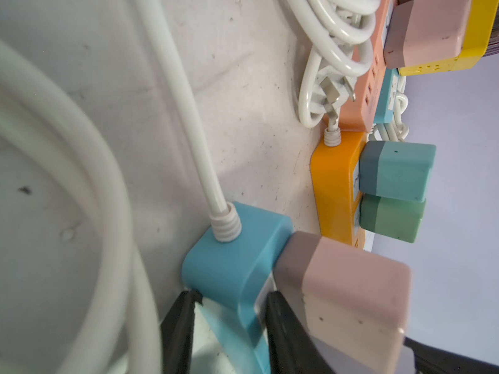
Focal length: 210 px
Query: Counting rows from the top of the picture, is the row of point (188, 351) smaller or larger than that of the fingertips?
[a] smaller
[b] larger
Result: b
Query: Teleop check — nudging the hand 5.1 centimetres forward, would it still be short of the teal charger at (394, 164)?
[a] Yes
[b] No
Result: a
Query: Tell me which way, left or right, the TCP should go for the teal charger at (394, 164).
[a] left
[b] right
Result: b
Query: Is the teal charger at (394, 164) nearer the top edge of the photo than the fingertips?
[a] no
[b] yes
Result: b
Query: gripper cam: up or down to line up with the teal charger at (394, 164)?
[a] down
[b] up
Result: b
